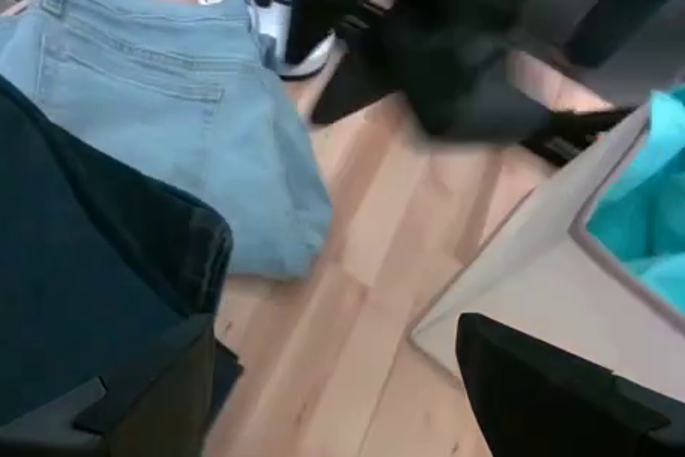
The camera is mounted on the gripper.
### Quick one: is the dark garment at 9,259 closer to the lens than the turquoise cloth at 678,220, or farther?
closer

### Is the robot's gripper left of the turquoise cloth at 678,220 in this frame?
yes

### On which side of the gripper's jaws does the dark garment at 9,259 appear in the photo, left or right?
left

